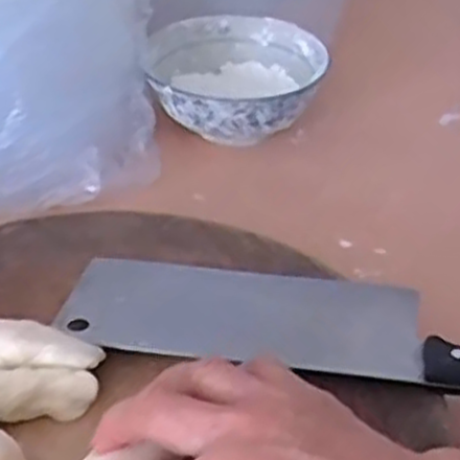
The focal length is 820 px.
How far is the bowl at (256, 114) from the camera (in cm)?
65.4
